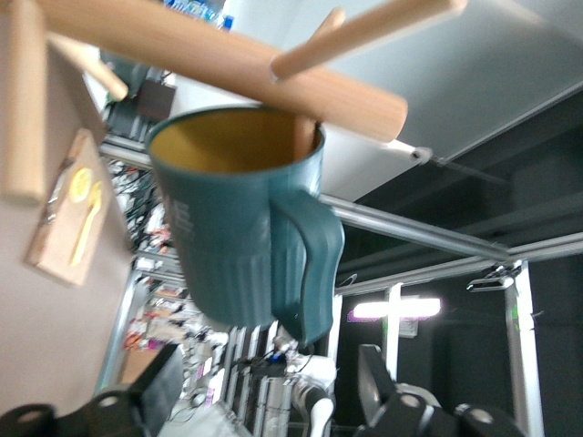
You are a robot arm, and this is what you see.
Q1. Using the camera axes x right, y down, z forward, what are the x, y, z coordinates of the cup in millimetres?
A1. (-16, 9, 159)

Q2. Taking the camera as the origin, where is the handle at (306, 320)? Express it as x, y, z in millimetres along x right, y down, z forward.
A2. (5, 44, 157)

